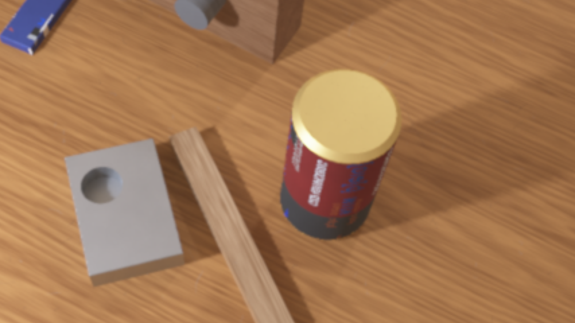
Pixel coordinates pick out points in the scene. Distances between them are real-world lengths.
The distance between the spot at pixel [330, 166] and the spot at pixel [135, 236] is 6.0 inches.
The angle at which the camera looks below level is 61 deg.
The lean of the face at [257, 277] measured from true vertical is 90 deg.
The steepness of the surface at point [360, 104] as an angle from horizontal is 0 deg.
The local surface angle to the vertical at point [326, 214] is 0 deg.
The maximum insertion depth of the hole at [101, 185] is 0.6 inches.
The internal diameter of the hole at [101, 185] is 1.1 inches.
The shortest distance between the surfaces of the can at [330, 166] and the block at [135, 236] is 3.0 inches.
